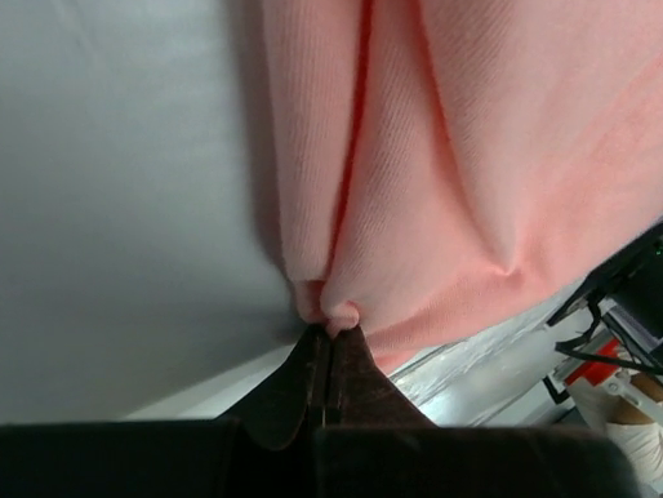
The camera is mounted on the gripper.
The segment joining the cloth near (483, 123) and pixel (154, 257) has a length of 0.066 m.
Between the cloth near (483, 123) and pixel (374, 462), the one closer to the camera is pixel (374, 462).
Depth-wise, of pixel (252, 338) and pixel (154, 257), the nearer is pixel (154, 257).
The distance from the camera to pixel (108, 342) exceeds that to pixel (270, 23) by 0.027 m.
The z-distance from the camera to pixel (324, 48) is 0.074 m.
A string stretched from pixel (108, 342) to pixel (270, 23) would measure 0.063 m.
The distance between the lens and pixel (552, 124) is 0.124 m.
